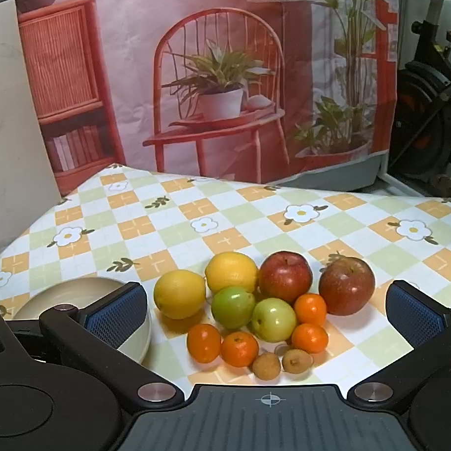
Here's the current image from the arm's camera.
how wide the red apple at <347, 283> is?
(A) 1.5 inches (B) 2.4 inches

(B)

I need to know which of the exercise bike and the shallow beige round plate at <78, 292> is farther from the camera.
(A) the exercise bike (B) the shallow beige round plate

(A)

